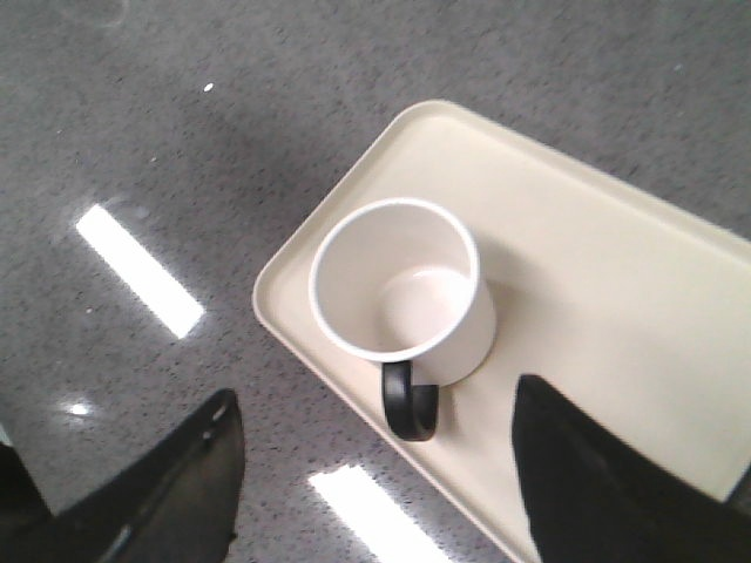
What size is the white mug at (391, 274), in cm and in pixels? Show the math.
Actual size ≈ 11.5 cm
Edge pixels: (349, 214), (463, 376)
Apparent size = √((463 - 349)² + (376 - 214)²) = 198 px
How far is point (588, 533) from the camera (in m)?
0.080
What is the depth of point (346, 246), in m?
0.338
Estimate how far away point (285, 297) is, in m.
0.426
